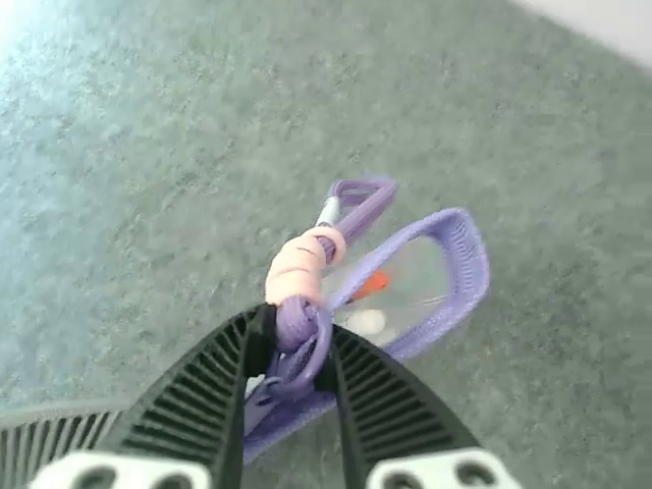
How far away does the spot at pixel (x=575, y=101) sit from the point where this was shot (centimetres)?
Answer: 39 cm
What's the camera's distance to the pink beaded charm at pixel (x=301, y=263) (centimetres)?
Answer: 14 cm
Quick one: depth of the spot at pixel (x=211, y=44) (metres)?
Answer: 0.41 m
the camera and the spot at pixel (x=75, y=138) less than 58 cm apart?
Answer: Yes
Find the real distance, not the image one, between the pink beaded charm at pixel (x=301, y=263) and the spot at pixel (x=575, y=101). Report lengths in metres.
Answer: 0.35 m
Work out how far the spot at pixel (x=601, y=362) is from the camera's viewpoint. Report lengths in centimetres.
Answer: 33 cm
